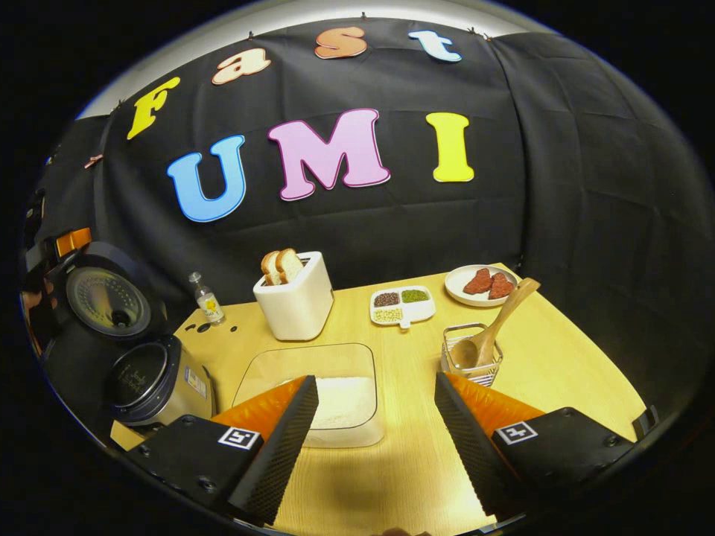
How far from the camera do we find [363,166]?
2.314 ft

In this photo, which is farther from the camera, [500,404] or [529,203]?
[529,203]

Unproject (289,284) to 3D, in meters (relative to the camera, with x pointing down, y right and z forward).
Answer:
(0.039, -0.141, 0.481)

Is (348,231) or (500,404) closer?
(500,404)

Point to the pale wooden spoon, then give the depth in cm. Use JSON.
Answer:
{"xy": [491, 335], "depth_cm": 28.7}

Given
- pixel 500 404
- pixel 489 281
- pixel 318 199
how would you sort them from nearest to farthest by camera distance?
pixel 500 404
pixel 489 281
pixel 318 199

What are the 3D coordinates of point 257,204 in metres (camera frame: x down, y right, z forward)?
(-0.234, -0.327, 0.703)

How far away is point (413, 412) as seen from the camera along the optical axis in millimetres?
307

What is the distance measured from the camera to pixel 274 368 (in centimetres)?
38.3

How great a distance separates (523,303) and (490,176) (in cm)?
58.9

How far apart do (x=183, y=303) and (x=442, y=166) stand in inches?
45.92

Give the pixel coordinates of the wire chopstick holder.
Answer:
(472,361)

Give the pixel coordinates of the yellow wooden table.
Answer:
(565, 372)

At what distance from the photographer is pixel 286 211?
0.728m

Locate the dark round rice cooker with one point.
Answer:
[152,383]

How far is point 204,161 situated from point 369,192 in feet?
1.944

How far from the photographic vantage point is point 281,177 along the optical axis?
686 millimetres

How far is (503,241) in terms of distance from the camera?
877mm

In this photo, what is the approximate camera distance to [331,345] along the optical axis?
0.368 m

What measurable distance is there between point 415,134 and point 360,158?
220 millimetres

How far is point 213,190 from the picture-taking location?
0.654 m

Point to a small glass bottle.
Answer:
(206,300)
